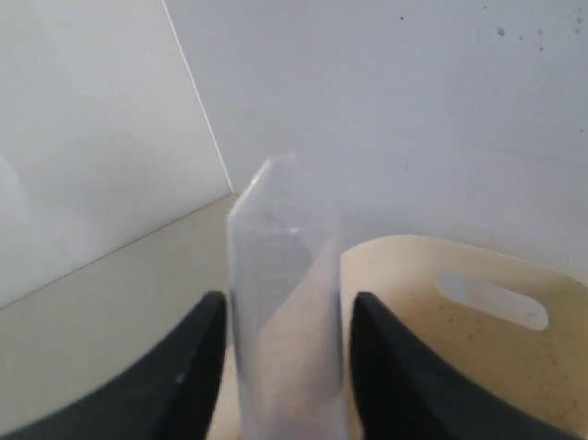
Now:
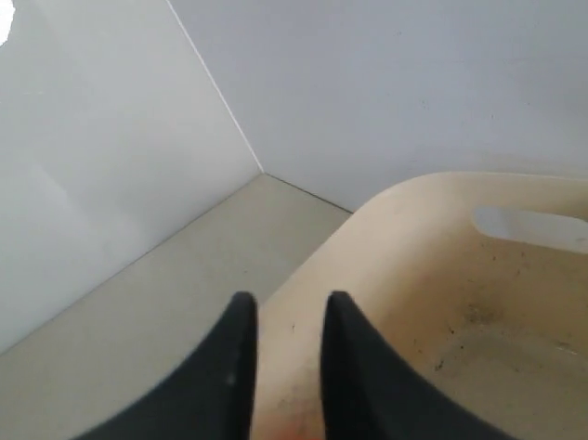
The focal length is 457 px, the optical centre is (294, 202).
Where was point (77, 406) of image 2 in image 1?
[9, 408]
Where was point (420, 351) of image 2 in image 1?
hidden
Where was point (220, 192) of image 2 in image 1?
[187, 206]
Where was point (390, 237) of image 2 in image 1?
[360, 286]
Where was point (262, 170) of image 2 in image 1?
[232, 189]
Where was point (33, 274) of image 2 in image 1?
out of view
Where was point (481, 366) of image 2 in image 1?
hidden
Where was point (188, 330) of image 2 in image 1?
[137, 345]
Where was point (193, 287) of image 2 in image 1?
[148, 300]
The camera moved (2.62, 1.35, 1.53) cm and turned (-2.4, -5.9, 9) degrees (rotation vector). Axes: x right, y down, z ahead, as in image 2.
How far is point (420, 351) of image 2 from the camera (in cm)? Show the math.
Same point in image 1: hidden, so can't triangulate
Depth by eye ≈ 37.0 cm
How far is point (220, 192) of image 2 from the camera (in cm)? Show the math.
Same point in image 1: (187, 206)
Lens distortion: small
With the camera's turn undone = (187, 206) rotated by (2.4, 5.9, -9) degrees = (236, 200)
Disparity in x = 236 − 220 = 16 px
Pixels from centre = 236 − 294 = -58 px
Depth = (focal length × move right − pixels from centre × move ahead) ÷ disparity = (457 × 2.62 − (-58) × 1.53) ÷ 16 = (1197.34 − (-88.74)) ÷ 16 = 1286.08 ÷ 16 = 80.4 cm
